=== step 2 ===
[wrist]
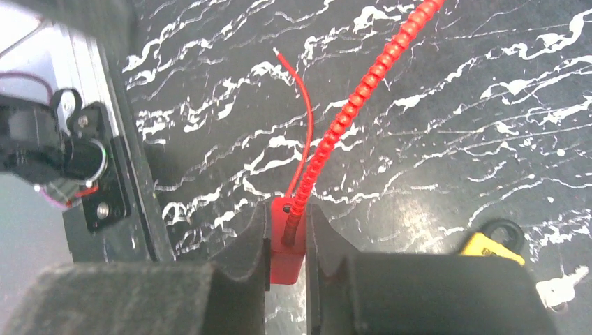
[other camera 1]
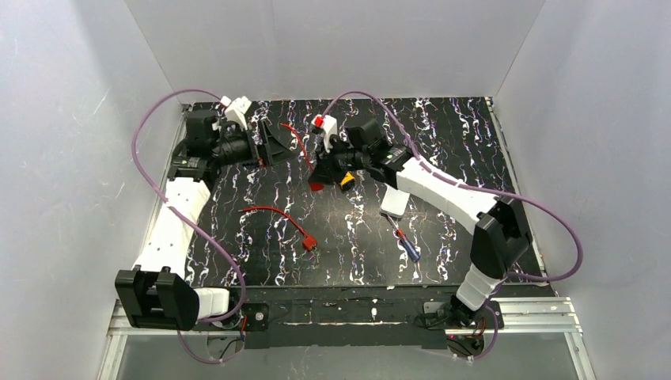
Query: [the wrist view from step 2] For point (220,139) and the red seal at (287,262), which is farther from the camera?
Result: point (220,139)
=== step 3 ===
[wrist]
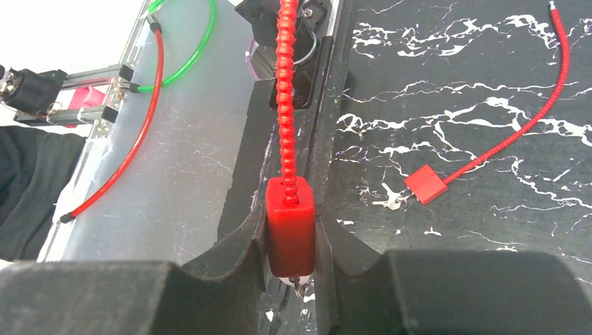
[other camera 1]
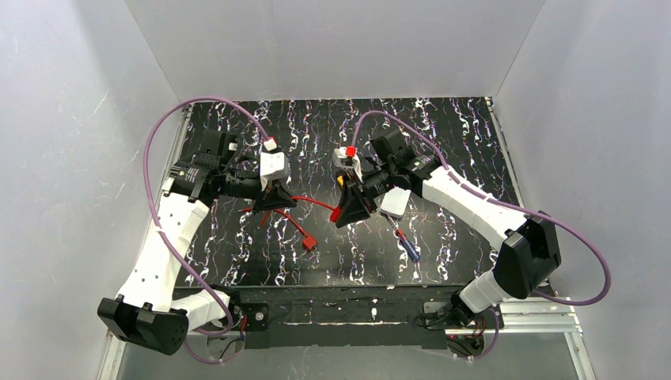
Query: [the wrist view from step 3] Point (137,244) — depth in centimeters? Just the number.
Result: 51.7
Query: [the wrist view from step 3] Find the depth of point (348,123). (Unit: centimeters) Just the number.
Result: 40.5
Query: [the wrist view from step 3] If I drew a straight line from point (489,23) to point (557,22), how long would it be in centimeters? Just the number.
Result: 6.4
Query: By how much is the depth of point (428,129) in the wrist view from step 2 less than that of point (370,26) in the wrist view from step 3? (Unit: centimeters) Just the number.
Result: 10.6
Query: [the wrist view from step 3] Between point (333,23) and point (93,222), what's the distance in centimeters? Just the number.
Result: 58.2
